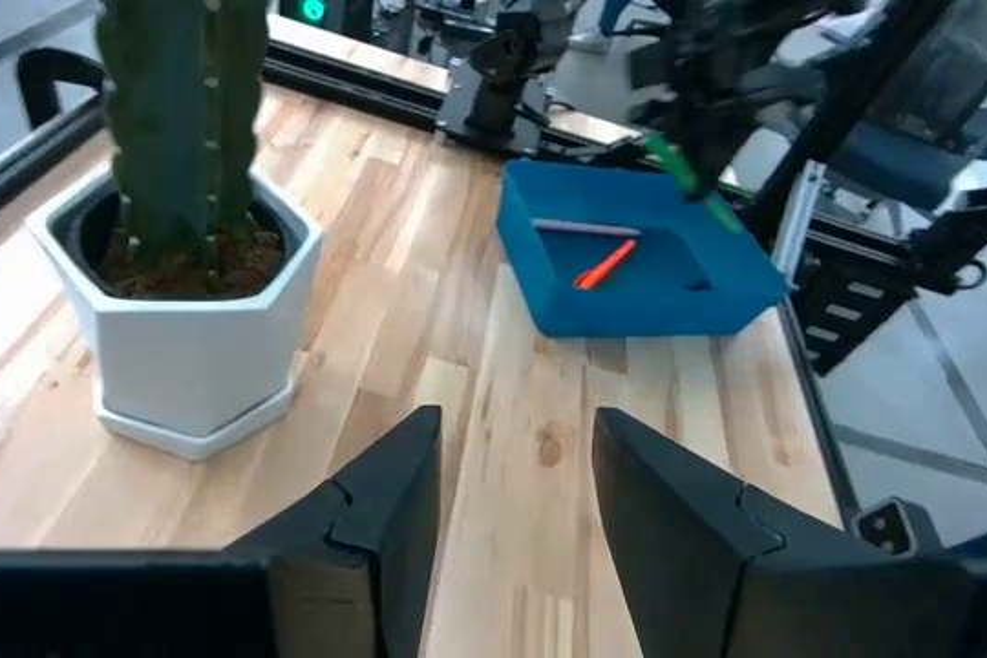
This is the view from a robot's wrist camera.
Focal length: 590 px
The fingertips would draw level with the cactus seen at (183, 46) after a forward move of 151 millimeters.
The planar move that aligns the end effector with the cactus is 122 millimeters to the left and 82 millimeters up.
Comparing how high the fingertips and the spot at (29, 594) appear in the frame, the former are higher.
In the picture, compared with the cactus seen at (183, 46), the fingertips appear lower.
